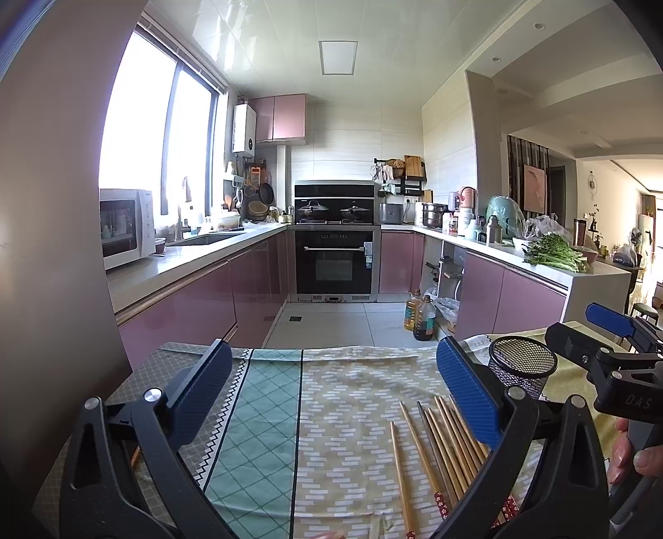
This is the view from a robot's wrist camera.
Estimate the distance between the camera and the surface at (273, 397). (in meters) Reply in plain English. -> Maybe 0.30 m.
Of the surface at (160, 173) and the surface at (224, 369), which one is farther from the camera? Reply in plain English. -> The surface at (160, 173).
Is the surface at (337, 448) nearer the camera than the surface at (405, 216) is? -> yes
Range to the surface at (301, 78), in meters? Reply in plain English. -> 2.00 m from the camera.
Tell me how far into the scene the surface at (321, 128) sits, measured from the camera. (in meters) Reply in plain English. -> The depth is 2.70 m.
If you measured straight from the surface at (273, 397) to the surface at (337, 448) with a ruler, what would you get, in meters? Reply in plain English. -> It's about 0.12 m.
